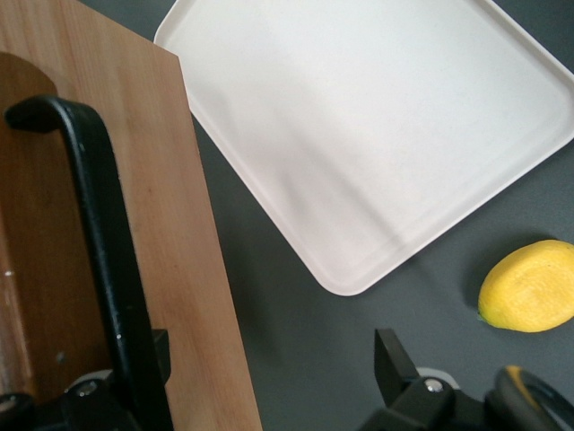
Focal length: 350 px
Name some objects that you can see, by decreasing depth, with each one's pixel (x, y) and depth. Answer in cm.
white tray: [365, 130], 33.3 cm
yellow lemon: [531, 289], 25.5 cm
wooden box with handle: [52, 331], 11.7 cm

